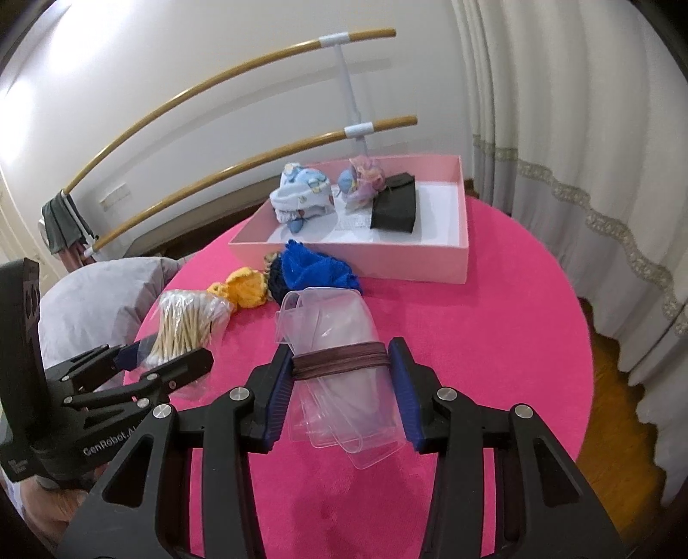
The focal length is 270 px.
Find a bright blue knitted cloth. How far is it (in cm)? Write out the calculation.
Location: (304, 268)
Edges: (281, 265), (348, 265)
Size in pixels = 348 − 281 = 67 px
Physical size ≈ 6.3 cm
Depth = focal length × physical size / size in pixels = 270 × 6.3 / 67 = 25.4 cm
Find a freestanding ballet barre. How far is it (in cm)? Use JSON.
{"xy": [357, 130], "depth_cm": 109.6}
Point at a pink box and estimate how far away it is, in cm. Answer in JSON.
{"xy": [388, 261], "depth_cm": 26.4}
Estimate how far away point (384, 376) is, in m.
0.108
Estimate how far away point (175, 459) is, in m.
0.051
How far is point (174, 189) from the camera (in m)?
1.447
